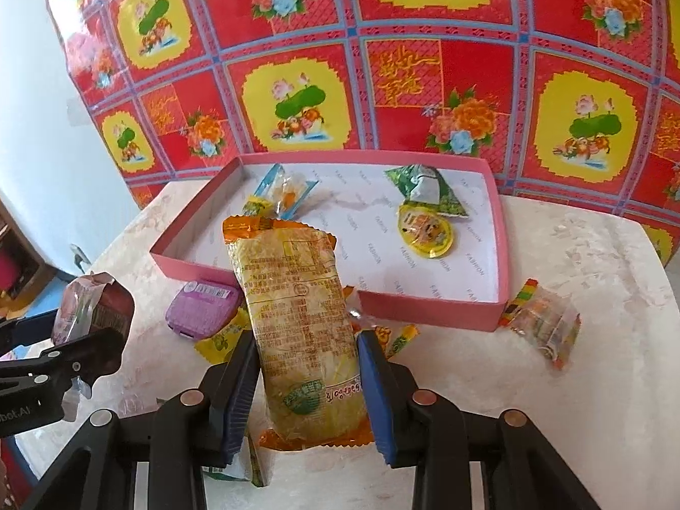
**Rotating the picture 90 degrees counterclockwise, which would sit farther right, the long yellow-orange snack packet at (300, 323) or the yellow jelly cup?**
the long yellow-orange snack packet

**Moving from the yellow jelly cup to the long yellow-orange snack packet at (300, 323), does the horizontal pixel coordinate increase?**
no

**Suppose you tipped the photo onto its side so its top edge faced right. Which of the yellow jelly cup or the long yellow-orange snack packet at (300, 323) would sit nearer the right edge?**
the yellow jelly cup

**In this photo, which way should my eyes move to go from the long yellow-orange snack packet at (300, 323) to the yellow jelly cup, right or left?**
right

